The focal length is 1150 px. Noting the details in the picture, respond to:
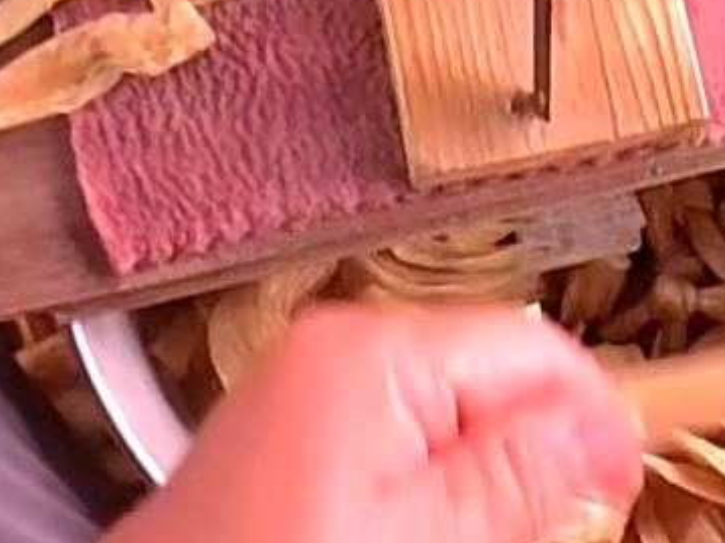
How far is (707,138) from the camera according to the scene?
352 millimetres

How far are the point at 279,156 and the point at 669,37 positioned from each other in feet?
0.405

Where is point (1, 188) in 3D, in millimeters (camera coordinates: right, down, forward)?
(-110, -26, 360)

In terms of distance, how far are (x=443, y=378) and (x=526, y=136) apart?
0.470ft

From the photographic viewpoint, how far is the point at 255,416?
208 millimetres

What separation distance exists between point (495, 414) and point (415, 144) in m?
0.140

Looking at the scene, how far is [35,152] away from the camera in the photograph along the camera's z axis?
14.21 inches

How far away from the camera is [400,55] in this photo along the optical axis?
1.117 feet

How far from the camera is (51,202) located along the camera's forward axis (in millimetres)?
361

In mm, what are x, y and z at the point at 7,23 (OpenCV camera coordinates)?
(-108, -76, 354)

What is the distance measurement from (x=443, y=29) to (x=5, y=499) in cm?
19.8

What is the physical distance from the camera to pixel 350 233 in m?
0.360

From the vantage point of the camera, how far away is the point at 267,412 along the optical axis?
0.681ft

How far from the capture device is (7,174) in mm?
360

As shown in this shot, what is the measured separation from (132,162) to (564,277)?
20.8cm

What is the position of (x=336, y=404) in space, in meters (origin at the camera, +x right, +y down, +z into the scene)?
(-0.004, 0.023, 0.203)

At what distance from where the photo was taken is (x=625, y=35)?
338 mm

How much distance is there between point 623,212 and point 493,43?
73 millimetres
